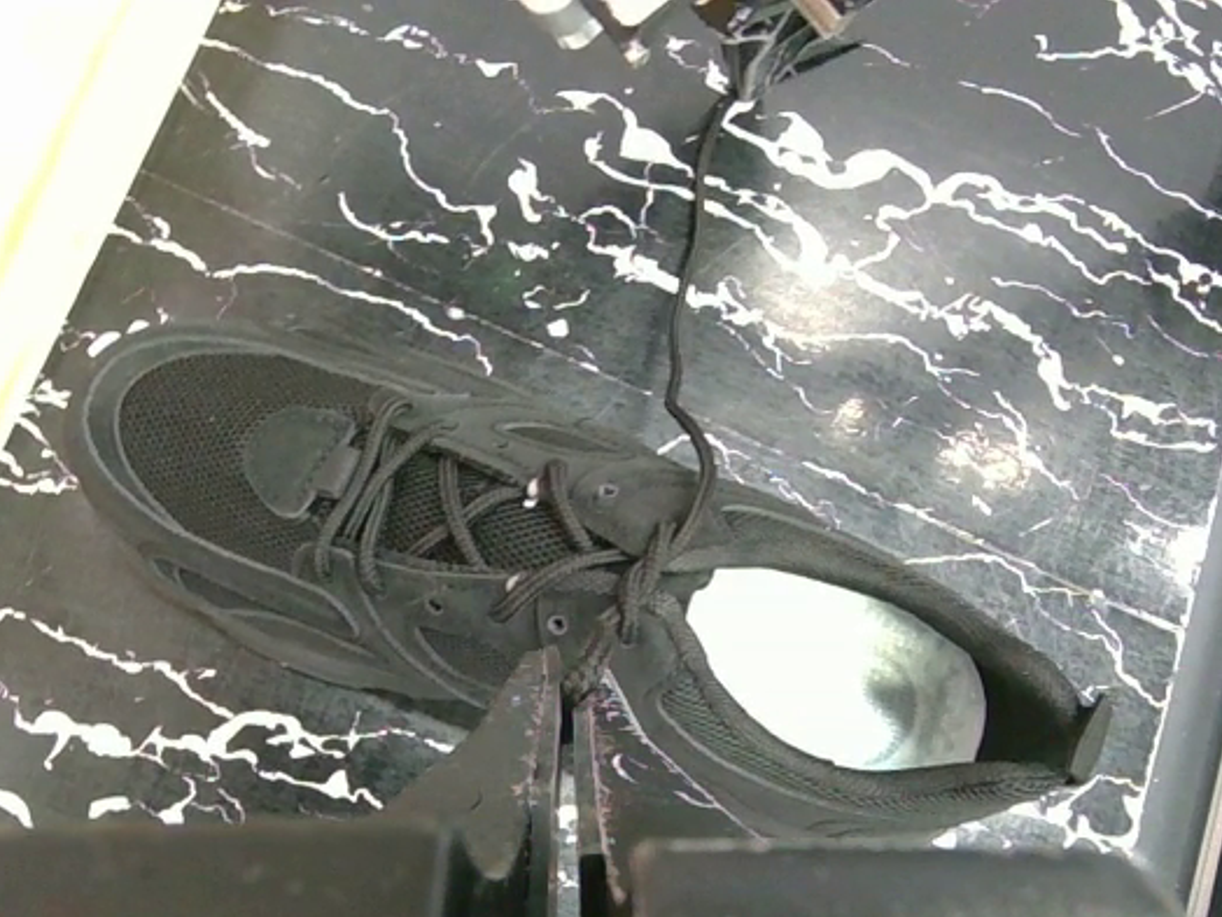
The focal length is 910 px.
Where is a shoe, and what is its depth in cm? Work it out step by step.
Location: (383, 521)
Opposite edges: (92, 384), (1100, 738)
Size in pixels = sqrt((1100 - 92)^2 + (738 - 384)^2) = 1068 px
True size ≈ 25.7 cm
Depth = focal length * true size / size in pixels = 910 * 25.7 / 1068 = 21.9 cm
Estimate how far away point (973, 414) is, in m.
0.337
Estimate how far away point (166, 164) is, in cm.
30.7
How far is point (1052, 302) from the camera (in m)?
0.350
